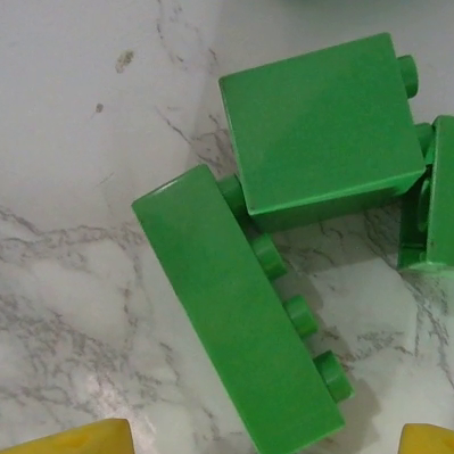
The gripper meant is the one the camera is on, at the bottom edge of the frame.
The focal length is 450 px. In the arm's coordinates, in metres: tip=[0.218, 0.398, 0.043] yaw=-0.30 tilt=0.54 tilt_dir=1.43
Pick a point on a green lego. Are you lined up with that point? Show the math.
Green lego: pixel (285, 393)
Going straight down, the gripper lands at: (266, 445)
Offset right in the image ≈ 0.004 m
Offset up in the image ≈ 0.011 m
Image right, in the arm's axes = (cos(yaw), sin(yaw)) = (cos(-0.30), sin(-0.30)) = (0.955, -0.296)
Image up, in the arm's axes = (-sin(yaw), cos(yaw)) = (0.296, 0.955)
Move = offset right * image right + offset up * image up = 0.004 * (0.955, -0.296) + 0.011 * (0.296, 0.955) = (0.007, 0.009) m
Goal = tip + move = (0.218, 0.398) + (0.007, 0.009) = (0.225, 0.407) m
Length of the move = sqrt(0.007^2 + 0.009^2) = 0.011 m
Lined up (within 0.02 m)? 0.011 < 0.02, so yes
